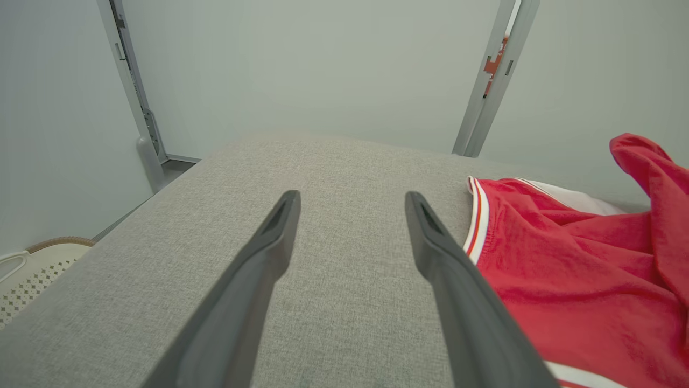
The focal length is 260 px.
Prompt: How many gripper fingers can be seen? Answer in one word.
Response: Two

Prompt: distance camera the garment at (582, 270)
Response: ~20.7 cm

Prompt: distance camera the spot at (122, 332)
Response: ~17.8 cm

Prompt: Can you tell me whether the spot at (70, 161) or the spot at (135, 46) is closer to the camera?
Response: The spot at (70, 161)

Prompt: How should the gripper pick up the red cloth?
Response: Pinch a raised fold of the fabric between the fingers and lift it slowly so it doesn't slip.

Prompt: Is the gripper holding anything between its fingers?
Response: No, there is nothing held between the fingers.

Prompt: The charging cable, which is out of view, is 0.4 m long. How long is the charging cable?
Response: The charging cable is 0.4 m long.

